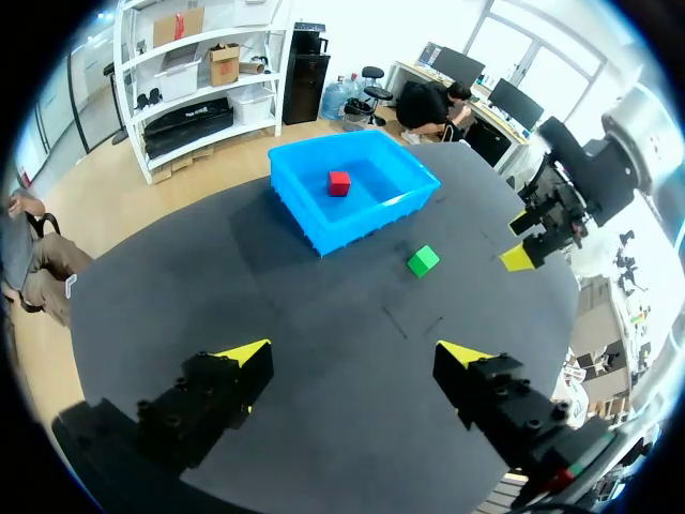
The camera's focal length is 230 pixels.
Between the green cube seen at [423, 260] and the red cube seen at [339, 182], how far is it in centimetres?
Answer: The segment joining the red cube seen at [339, 182] and the green cube seen at [423, 260] has a length of 17.0 cm.
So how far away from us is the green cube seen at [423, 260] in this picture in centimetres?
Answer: From the viewpoint of this photo, the green cube seen at [423, 260] is 30.2 cm away.
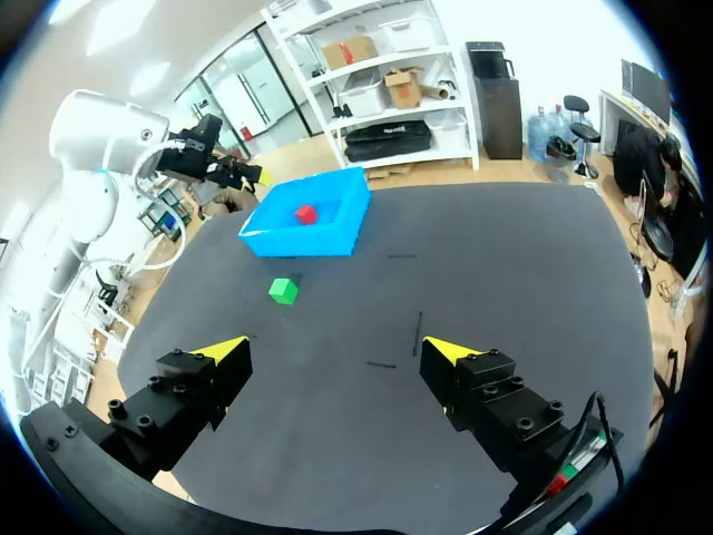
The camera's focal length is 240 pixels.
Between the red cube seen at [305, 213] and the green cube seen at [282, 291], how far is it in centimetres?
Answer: The segment joining the green cube seen at [282, 291] and the red cube seen at [305, 213] has a length of 18.0 cm.
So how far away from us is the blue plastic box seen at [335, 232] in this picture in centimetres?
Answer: From the viewpoint of this photo, the blue plastic box seen at [335, 232] is 34.4 cm away.
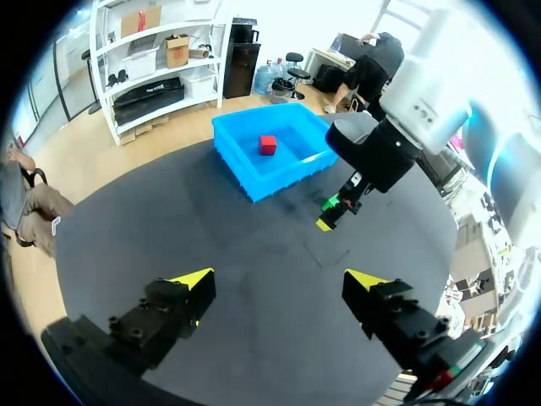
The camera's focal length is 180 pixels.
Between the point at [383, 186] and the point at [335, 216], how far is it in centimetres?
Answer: The segment joining the point at [335, 216] and the point at [383, 186] has a length of 7.7 cm.
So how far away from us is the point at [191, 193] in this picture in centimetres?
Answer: From the viewpoint of this photo, the point at [191, 193] is 27.8 cm away.
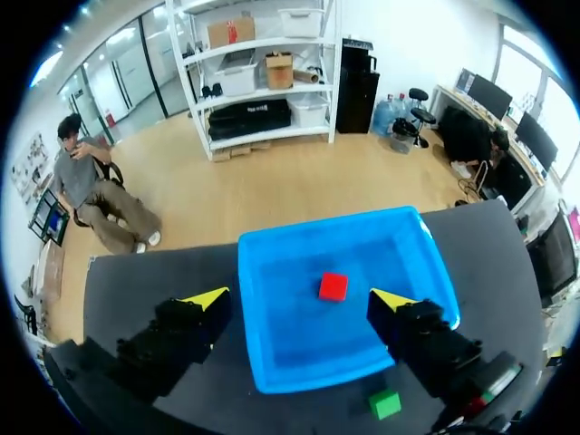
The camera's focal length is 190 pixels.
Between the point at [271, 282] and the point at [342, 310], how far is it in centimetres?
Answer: The segment joining the point at [342, 310] and the point at [271, 282] has a length of 9.8 cm.
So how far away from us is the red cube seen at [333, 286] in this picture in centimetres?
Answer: From the viewpoint of this photo, the red cube seen at [333, 286] is 20.6 cm away.
